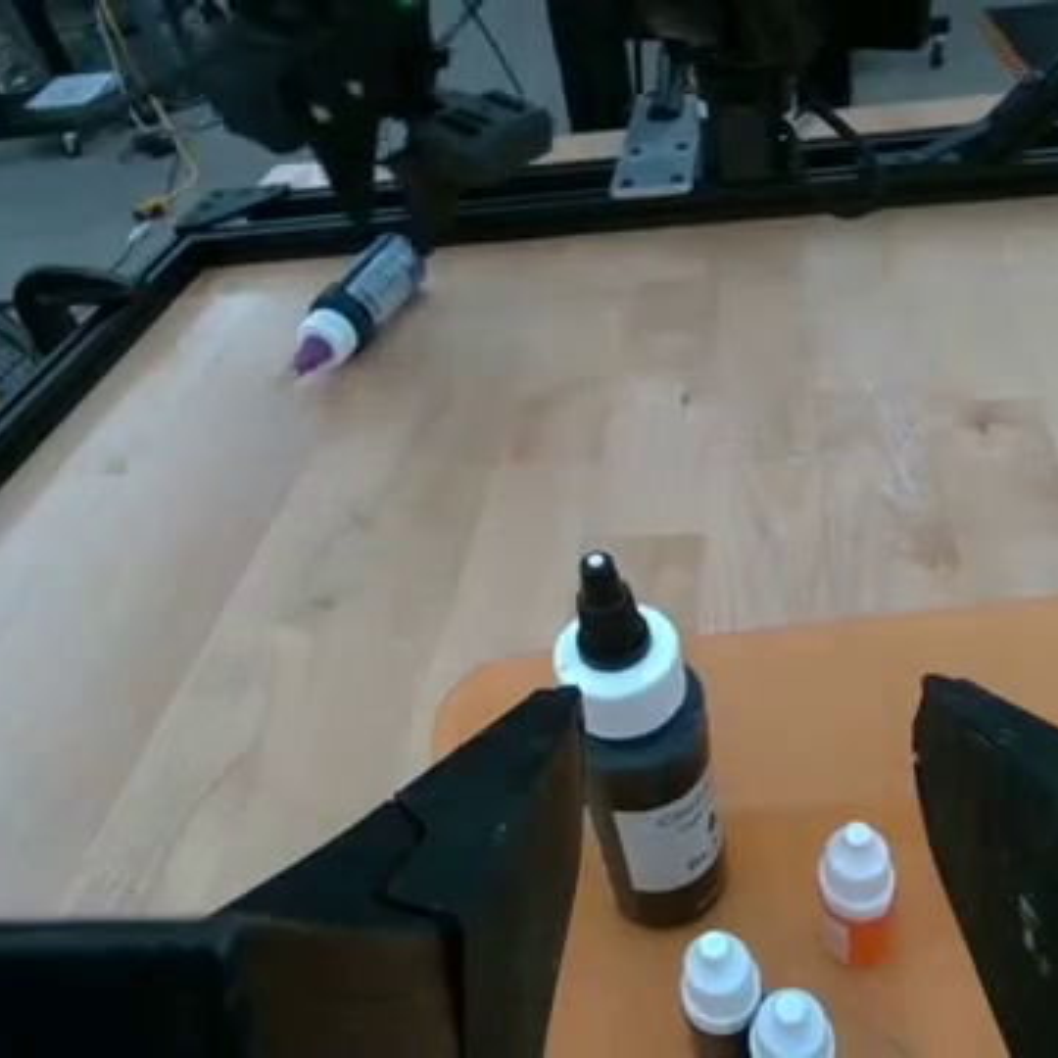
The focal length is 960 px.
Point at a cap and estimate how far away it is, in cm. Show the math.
Location: (721, 985)
Edges: (683, 984), (759, 984)
Apparent span = 759 - 683 = 76 px
Physical span: about 1.7 cm
Distance from the camera = focal length * physical span / apparent span = 960 * 1.7 / 76 = 21.5 cm
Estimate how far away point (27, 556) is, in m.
0.416
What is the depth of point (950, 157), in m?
0.554
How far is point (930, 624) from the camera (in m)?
0.236
